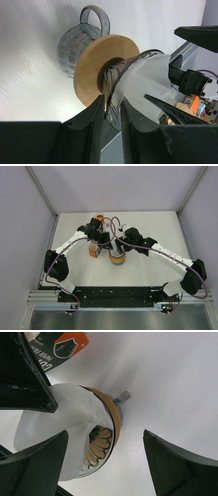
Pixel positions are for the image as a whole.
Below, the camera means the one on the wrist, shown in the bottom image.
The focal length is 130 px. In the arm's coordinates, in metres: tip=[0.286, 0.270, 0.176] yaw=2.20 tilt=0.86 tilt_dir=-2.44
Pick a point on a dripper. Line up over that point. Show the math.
Dripper: at (101, 450)
Spot straight below the gripper: (106, 432)
Offset right in the picture ~ -0.007 m
Offset up in the picture ~ -0.022 m
Picture right, in the arm's axes = (cos(yaw), sin(yaw)) = (cos(2.20), sin(2.20)) = (-0.589, 0.808)
Picture up, in the arm's axes = (-sin(yaw), cos(yaw)) = (-0.808, -0.589)
Move = offset right * picture right + offset up * picture up = -0.007 * (-0.589, 0.808) + (-0.022) * (-0.808, -0.589) = (0.022, 0.007) m
Target = tip + move = (0.286, 0.270) + (0.022, 0.007) = (0.308, 0.277) m
Distance to move = sqrt(0.022**2 + 0.007**2) = 0.023 m
Already lined up (within 0.02 m)? 0.023 >= 0.02, so no
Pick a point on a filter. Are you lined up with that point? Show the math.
Filter: at (68, 410)
Spot straight below the gripper: (106, 432)
Offset right in the picture ~ -0.044 m
Offset up in the picture ~ 0.026 m
Picture right, in the arm's axes = (cos(yaw), sin(yaw)) = (cos(2.20), sin(2.20)) = (-0.589, 0.808)
Picture up, in the arm's axes = (-sin(yaw), cos(yaw)) = (-0.808, -0.589)
Move = offset right * picture right + offset up * picture up = -0.044 * (-0.589, 0.808) + 0.026 * (-0.808, -0.589) = (0.005, -0.051) m
Target = tip + move = (0.286, 0.270) + (0.005, -0.051) = (0.291, 0.219) m
Distance to move = sqrt(0.005**2 + (-0.051)**2) = 0.051 m
Lined up (within 0.02 m)? 0.051 >= 0.02, so no
